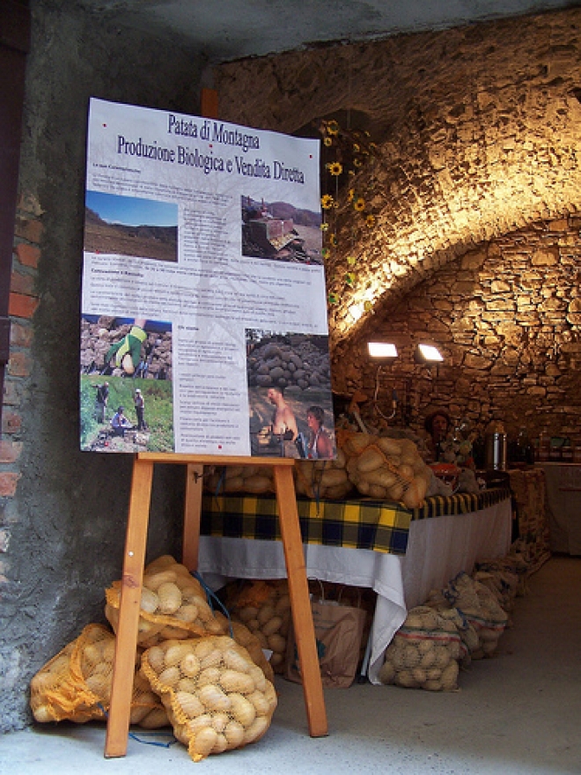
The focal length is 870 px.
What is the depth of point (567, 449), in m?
8.469
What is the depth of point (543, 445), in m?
8.609
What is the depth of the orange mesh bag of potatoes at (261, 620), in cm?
357.0
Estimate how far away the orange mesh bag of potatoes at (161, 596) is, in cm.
273.8
